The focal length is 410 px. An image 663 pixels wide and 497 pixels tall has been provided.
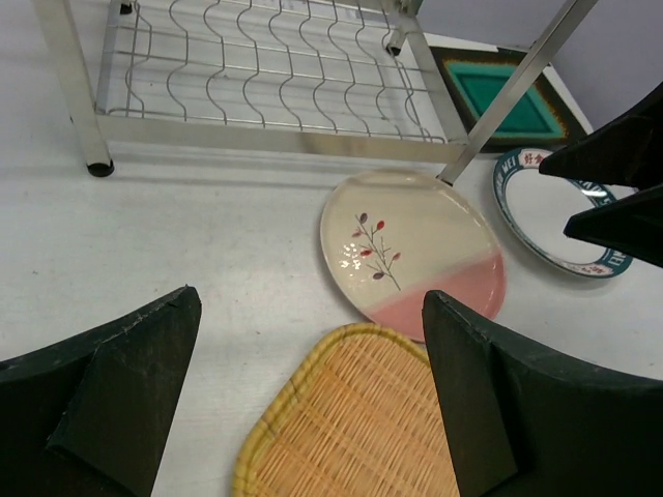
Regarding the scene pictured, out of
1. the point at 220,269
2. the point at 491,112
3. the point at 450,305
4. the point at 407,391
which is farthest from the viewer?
the point at 491,112

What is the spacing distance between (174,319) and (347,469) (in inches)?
9.53

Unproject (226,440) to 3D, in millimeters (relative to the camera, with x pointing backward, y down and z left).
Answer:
(-306, 142, 74)

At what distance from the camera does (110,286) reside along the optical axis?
341 millimetres

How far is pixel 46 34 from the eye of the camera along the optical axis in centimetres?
27.3

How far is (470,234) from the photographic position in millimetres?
471

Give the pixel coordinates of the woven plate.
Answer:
(352,425)

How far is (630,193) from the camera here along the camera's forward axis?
598 millimetres

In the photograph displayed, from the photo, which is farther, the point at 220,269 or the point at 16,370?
the point at 220,269

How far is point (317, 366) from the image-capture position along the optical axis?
33.2 centimetres

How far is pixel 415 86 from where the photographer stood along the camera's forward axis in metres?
0.594

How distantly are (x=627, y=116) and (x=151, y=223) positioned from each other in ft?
1.304

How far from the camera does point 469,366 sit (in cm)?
10.1

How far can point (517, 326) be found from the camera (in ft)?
1.393

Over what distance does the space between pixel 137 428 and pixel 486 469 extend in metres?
0.085

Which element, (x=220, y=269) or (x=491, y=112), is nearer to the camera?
(x=220, y=269)

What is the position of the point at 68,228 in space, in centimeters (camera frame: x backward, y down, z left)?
(-35.5, -2.1, 22.5)

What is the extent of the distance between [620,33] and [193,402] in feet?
2.750
